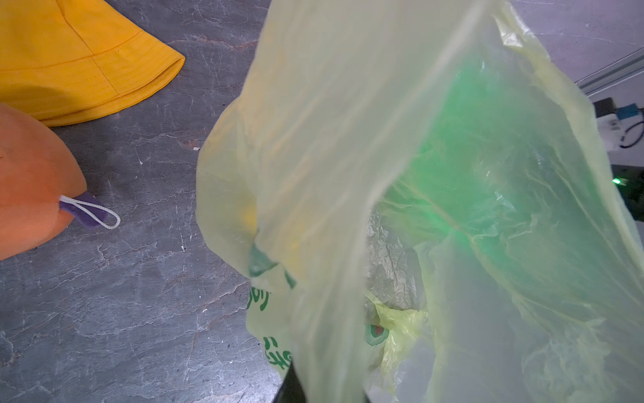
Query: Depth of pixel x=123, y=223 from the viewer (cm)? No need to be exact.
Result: 24
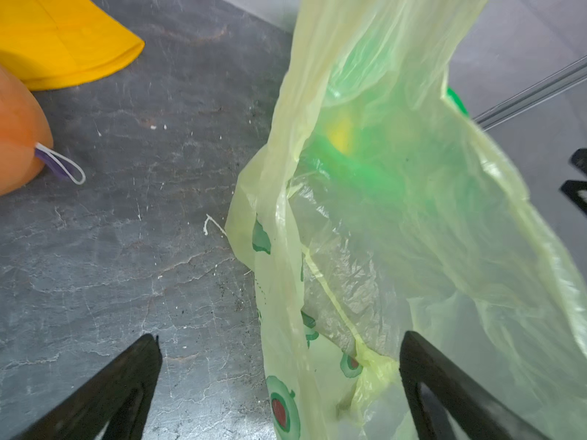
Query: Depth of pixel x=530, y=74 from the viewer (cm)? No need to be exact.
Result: 63
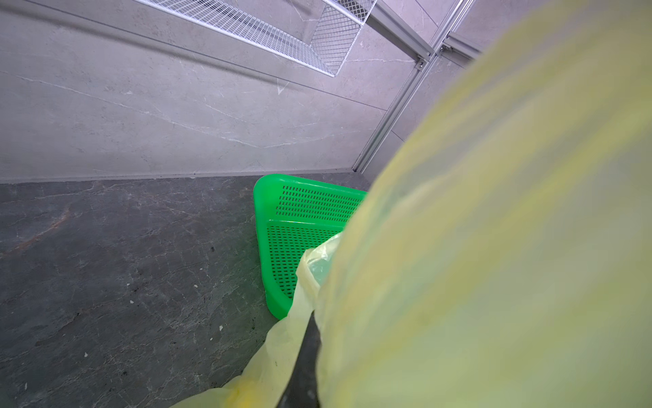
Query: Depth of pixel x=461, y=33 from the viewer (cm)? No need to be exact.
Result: 66
